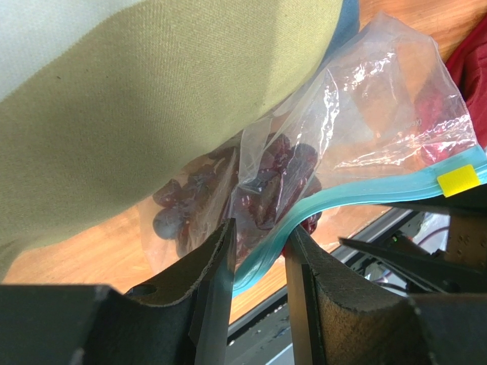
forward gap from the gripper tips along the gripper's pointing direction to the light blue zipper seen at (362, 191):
1.5 cm
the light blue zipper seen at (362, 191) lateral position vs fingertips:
4.7 cm to the right
